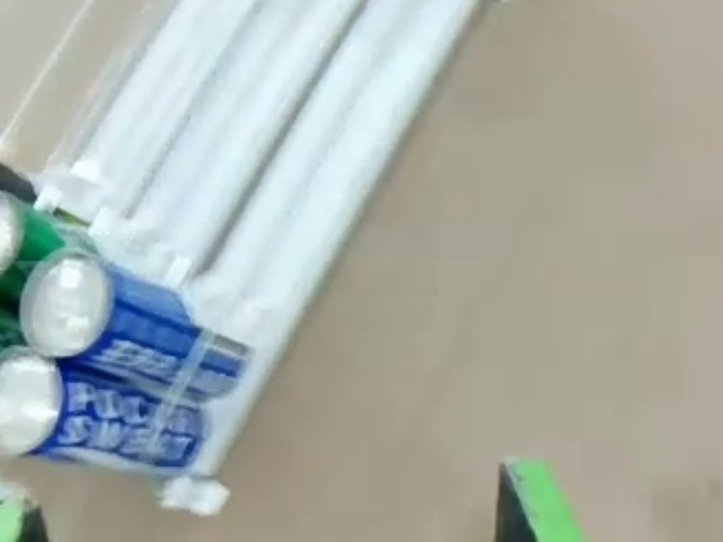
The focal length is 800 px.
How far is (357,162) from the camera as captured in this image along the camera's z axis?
482mm

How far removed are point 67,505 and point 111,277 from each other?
0.737 feet

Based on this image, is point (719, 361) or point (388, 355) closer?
point (719, 361)

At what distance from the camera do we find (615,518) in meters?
0.38

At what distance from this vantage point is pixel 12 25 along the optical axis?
0.67 metres

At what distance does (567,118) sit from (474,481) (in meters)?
0.21

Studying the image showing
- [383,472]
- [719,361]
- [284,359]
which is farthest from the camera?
[284,359]

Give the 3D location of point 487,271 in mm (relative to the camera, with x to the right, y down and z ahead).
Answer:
(70, 0, 442)

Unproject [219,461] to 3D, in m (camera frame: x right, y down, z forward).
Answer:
(-0.085, 0.115, 0.470)

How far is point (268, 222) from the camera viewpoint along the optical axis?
0.49 meters

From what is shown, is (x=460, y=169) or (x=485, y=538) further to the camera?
(x=460, y=169)

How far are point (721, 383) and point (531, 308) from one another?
110 millimetres

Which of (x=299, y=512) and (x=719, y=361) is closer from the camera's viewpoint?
(x=719, y=361)

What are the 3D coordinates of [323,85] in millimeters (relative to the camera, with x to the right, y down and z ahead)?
(-24, -119, 507)

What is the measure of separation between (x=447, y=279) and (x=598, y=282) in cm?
8.4

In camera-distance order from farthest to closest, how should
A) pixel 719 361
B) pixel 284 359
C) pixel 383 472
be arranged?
pixel 284 359, pixel 383 472, pixel 719 361

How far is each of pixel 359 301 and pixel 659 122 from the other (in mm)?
202

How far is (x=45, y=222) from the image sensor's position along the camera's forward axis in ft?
1.34

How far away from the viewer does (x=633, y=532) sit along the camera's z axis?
37.5 centimetres

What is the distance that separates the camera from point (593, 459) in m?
0.39

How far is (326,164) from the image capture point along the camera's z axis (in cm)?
49.1

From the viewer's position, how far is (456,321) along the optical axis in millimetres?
440

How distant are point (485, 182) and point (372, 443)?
0.16m
